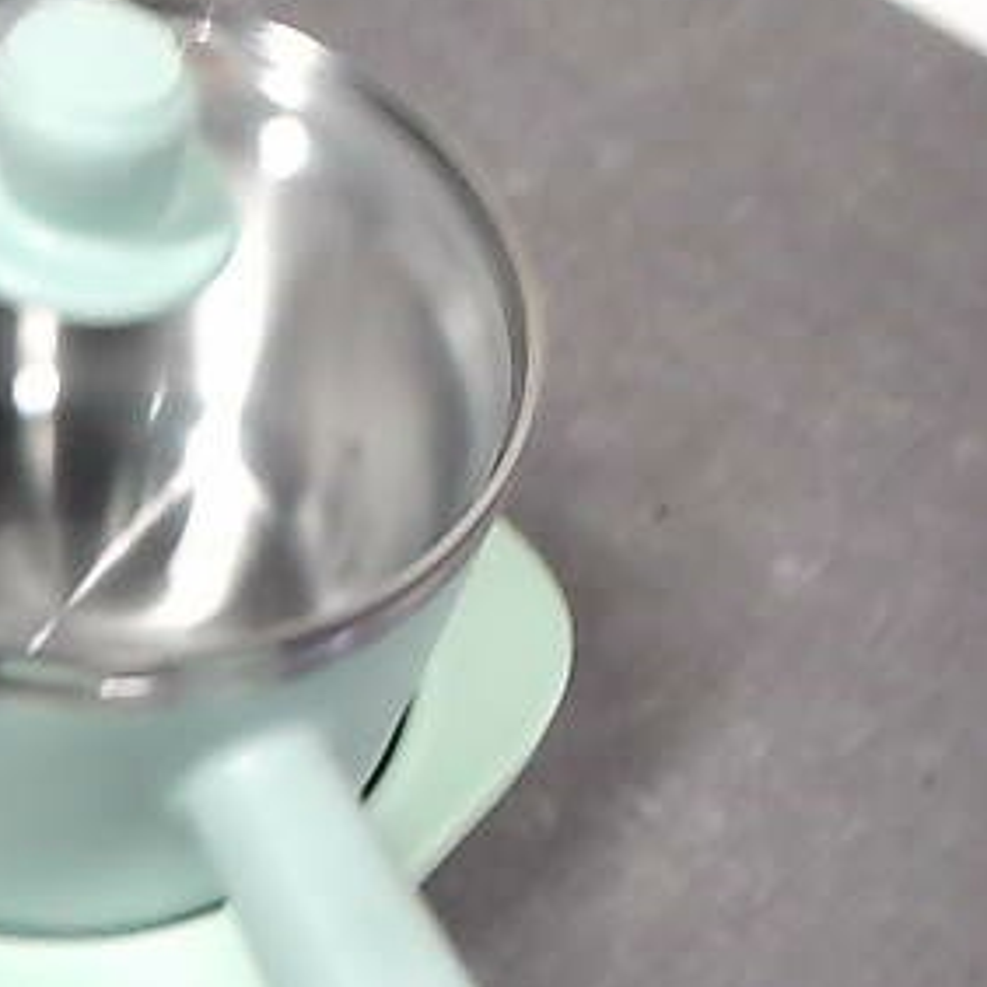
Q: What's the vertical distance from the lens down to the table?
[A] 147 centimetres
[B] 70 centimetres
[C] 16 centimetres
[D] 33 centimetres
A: D
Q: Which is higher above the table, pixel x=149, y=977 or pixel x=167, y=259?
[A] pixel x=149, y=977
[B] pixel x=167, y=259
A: B
